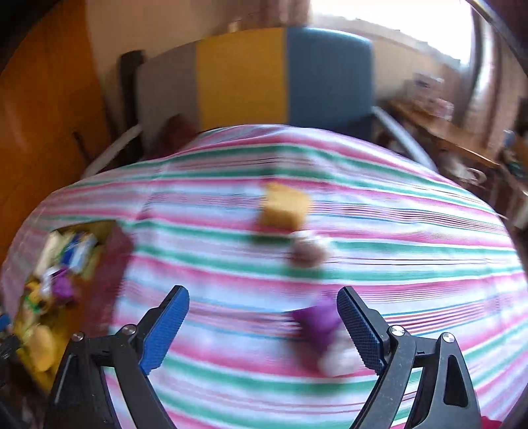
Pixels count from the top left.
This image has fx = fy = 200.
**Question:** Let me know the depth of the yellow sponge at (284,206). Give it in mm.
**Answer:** 265 mm.

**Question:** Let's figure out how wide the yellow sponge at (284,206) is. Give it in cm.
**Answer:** 6.1 cm.

